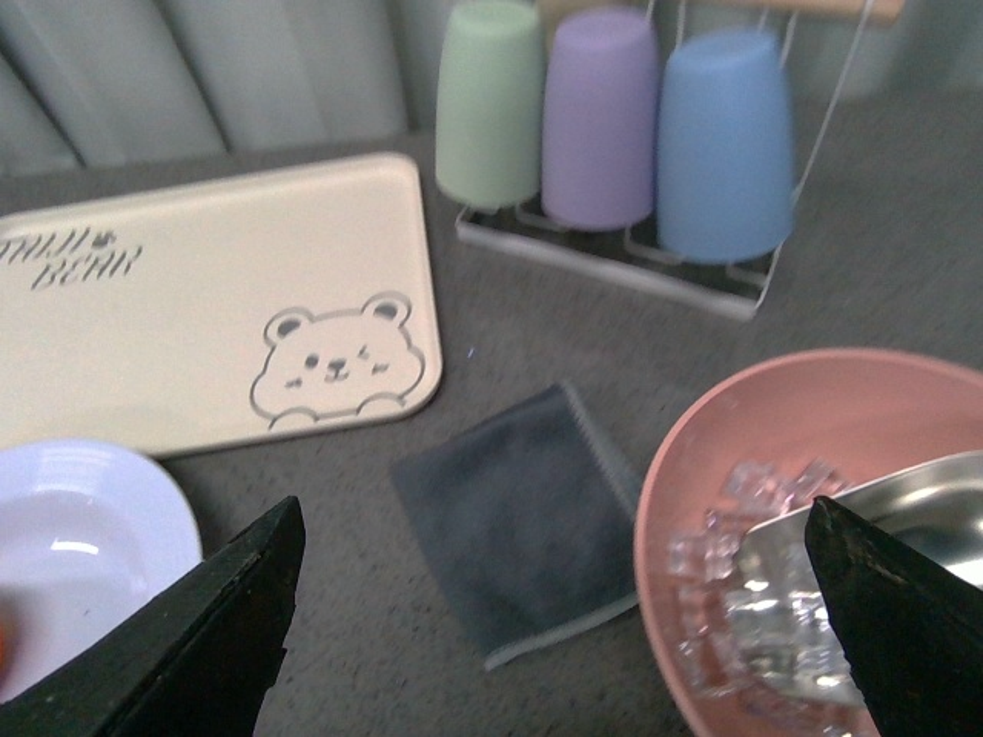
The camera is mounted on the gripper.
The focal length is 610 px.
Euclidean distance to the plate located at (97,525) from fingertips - 0.340 metres
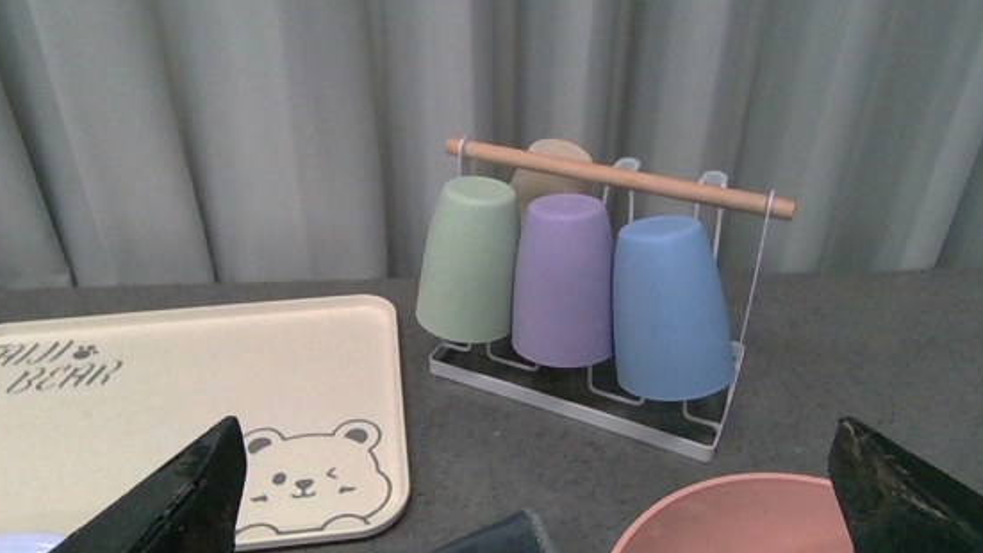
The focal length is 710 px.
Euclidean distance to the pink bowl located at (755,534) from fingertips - 0.323 metres
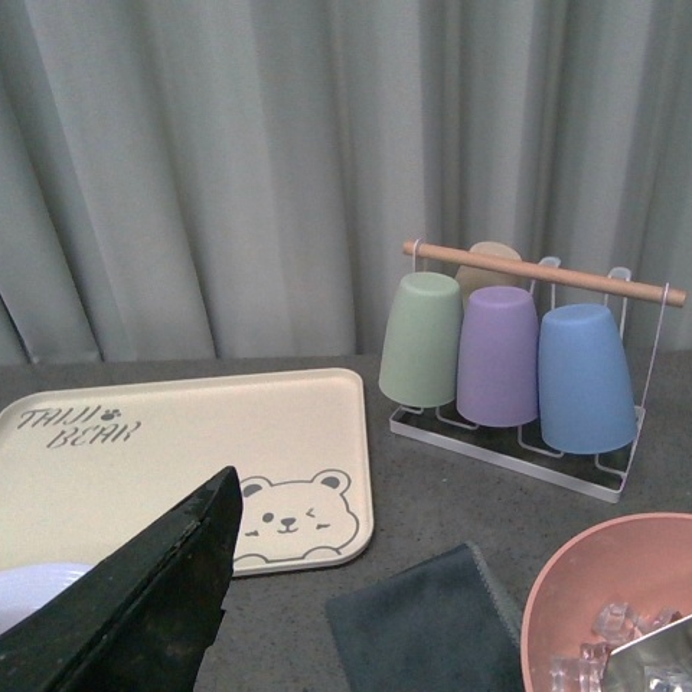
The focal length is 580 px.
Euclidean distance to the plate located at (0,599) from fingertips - 0.431 metres
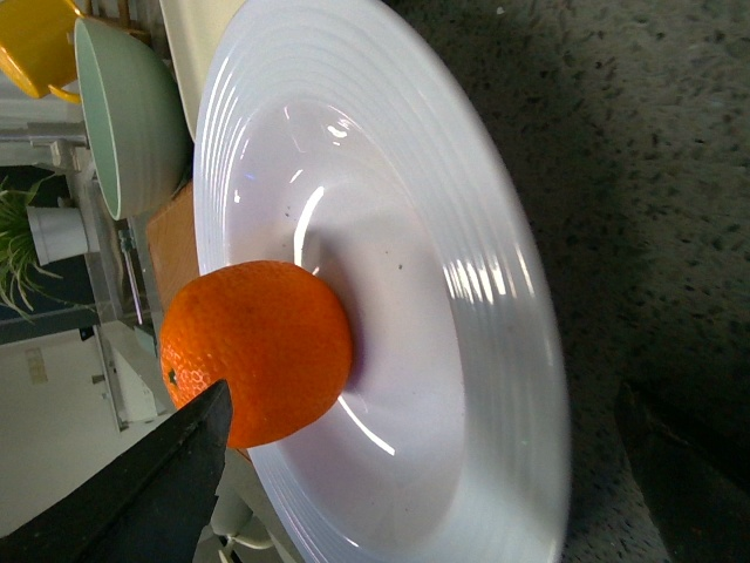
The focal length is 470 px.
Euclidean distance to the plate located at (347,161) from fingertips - 0.088 metres
